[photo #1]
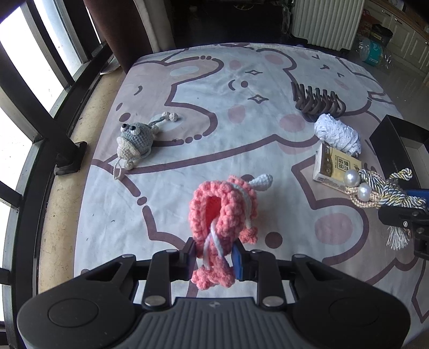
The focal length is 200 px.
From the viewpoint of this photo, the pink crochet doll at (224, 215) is 131 mm away.
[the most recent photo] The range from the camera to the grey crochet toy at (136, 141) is 260 mm.
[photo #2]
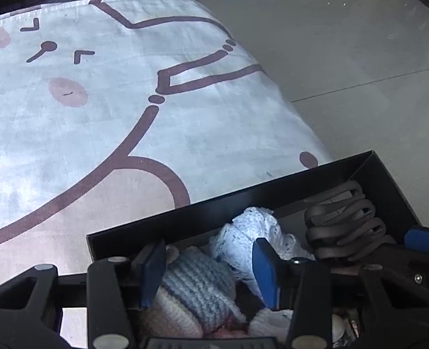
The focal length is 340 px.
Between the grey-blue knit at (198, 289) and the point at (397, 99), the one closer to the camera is the grey-blue knit at (198, 289).
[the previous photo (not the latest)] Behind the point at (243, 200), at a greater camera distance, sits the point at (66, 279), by 133 mm.
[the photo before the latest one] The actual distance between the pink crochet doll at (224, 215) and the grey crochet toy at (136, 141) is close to 195 mm.
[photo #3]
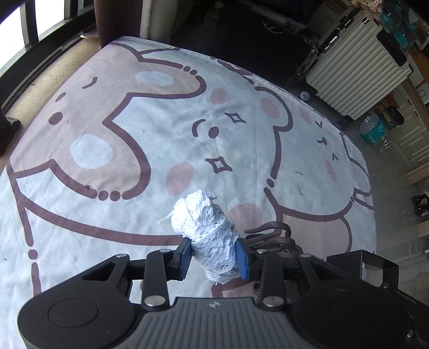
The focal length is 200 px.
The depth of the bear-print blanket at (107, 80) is 255 mm.
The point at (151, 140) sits 242 mm from the camera.
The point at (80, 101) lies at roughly 228 mm from the camera.
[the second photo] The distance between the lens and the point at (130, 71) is 311 mm.
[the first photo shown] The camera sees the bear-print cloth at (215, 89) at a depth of 345 mm.
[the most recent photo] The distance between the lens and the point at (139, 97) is 261 mm.
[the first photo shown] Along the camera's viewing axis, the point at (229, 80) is 355 mm out.
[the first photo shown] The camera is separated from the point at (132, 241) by 242 mm.
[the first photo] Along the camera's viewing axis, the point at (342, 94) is 339 mm out.
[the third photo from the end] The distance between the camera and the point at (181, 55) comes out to 408 mm.
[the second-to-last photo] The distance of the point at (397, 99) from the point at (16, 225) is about 789 mm.
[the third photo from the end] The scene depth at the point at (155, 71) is 396 mm.
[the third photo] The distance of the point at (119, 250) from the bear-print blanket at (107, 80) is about 267 mm.
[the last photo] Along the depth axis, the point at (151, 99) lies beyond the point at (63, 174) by 75 mm.
